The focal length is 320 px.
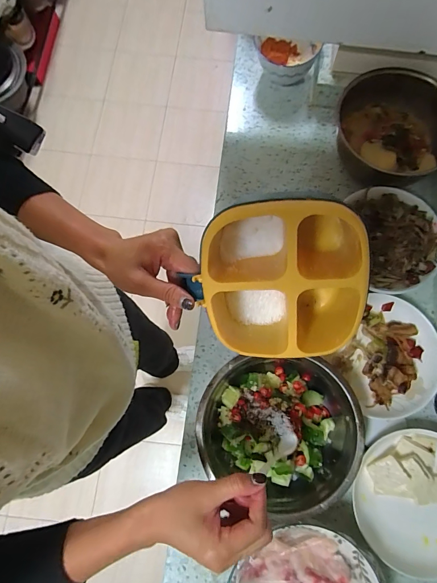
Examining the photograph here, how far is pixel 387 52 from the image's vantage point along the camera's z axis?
50.9 centimetres

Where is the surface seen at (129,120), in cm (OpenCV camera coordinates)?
(-40.7, -78.1, 161.7)

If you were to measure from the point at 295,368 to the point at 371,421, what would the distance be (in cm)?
12.1

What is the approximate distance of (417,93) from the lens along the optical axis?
52.8cm

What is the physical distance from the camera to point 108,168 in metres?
1.599

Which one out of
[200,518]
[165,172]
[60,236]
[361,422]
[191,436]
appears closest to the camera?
[200,518]

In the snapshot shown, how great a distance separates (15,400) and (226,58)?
75.65 inches

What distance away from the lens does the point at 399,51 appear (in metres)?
0.503

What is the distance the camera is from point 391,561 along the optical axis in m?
0.358

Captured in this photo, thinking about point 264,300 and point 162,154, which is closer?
point 264,300

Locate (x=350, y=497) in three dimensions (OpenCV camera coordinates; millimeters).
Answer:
(178, 279, 403)

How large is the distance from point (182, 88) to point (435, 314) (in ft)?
5.528

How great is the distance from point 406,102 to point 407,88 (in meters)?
0.020

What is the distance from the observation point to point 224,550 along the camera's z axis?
9.09 inches

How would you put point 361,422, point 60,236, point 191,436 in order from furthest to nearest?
point 191,436 → point 361,422 → point 60,236

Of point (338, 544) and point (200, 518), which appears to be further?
point (338, 544)

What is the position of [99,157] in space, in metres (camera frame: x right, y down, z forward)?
(-0.543, -0.606, 1.595)

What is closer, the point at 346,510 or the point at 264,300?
the point at 264,300

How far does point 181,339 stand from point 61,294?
0.974 meters

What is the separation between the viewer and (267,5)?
1.562 ft

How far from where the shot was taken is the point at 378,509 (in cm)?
39.0

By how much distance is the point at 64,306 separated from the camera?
10.82 inches

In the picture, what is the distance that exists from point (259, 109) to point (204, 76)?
134.6 centimetres
